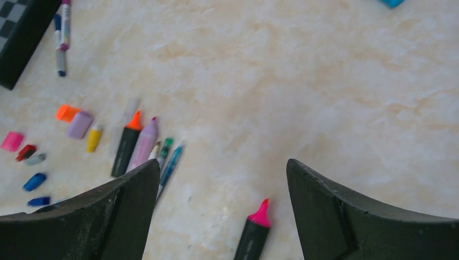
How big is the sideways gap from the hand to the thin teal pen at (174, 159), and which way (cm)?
left 6.9 cm
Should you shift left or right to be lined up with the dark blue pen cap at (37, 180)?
left
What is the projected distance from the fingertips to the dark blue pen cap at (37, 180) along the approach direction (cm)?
9.7 cm
